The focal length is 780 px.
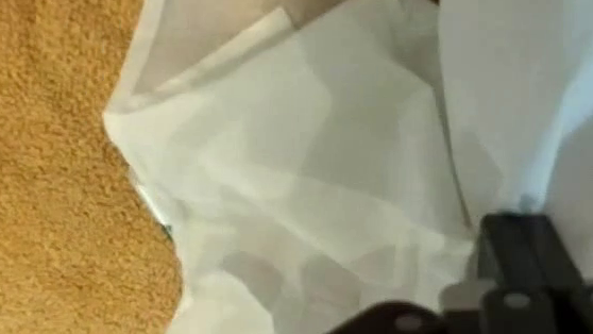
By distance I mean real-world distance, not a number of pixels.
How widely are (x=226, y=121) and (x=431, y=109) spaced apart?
4.8 centimetres

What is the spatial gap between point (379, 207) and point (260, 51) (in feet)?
0.157

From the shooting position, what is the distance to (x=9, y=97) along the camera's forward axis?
0.231 metres

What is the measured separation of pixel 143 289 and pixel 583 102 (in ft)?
0.570

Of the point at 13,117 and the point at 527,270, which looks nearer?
the point at 527,270

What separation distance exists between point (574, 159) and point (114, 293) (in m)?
0.177

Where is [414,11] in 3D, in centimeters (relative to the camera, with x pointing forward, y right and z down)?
(17.8, 2.7, -3.6)

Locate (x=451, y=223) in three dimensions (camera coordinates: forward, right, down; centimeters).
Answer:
(16.8, 3.4, 1.2)

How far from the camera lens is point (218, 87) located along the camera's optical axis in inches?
7.35

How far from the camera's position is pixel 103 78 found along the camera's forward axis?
218 mm

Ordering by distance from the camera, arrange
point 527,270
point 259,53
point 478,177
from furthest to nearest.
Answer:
point 259,53, point 478,177, point 527,270

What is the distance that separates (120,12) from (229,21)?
2.9 centimetres

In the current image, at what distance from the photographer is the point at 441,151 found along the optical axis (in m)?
0.169

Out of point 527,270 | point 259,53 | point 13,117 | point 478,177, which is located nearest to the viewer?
point 527,270

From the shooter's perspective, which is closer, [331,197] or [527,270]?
[527,270]

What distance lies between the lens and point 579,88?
15.5 centimetres

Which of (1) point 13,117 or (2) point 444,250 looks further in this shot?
(1) point 13,117

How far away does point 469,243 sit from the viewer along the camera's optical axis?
167 mm

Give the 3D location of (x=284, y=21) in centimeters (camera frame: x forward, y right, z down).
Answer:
(19.1, -0.3, -3.5)

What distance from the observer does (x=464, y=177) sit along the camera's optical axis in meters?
0.164

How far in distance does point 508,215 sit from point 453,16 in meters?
0.044

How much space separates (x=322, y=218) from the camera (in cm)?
17.9

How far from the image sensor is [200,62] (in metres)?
0.196
